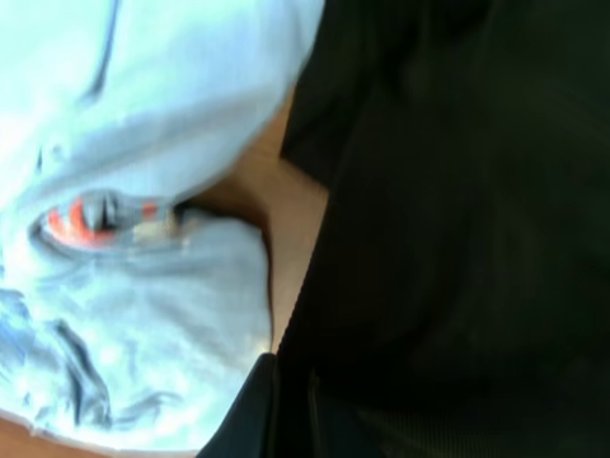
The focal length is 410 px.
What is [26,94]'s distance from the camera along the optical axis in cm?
19.4

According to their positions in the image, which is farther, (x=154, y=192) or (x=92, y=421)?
(x=92, y=421)

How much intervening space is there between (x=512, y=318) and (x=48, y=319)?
25.4 centimetres

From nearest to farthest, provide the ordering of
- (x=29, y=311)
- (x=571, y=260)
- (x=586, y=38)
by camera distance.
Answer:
(x=586, y=38)
(x=571, y=260)
(x=29, y=311)

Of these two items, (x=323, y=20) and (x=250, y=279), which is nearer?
(x=323, y=20)

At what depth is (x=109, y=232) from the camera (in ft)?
0.561

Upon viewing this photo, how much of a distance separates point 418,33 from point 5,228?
205 mm

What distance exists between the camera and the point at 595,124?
18.0 centimetres

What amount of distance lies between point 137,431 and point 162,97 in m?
0.199

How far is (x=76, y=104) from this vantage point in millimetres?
190

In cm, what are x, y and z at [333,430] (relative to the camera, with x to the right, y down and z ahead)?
(0.4, 3.0, 6.1)

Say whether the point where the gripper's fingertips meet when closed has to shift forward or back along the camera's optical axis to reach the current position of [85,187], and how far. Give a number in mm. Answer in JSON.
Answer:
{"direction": "forward", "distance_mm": 73}

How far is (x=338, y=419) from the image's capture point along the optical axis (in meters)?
0.065

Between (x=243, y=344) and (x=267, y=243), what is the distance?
0.190 ft

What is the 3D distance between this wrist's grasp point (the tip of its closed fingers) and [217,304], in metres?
0.127

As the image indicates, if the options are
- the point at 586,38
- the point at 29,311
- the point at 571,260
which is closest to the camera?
the point at 586,38

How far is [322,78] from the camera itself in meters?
0.181

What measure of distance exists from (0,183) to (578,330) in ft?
0.999

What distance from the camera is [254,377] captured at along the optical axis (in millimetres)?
80

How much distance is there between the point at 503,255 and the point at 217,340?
0.153 metres

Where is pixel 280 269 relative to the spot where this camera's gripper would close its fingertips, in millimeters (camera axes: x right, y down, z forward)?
(-11, -13, 124)

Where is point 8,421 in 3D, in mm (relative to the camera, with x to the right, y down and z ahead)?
(-218, 141, 296)

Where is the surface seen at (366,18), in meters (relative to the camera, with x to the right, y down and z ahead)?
(0.025, -0.087, 0.171)

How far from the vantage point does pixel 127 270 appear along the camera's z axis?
0.206m

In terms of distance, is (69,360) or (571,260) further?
(69,360)

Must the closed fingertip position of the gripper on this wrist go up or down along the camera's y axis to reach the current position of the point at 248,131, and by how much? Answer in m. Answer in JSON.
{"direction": "up", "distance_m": 0.076}

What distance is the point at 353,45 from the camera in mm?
176
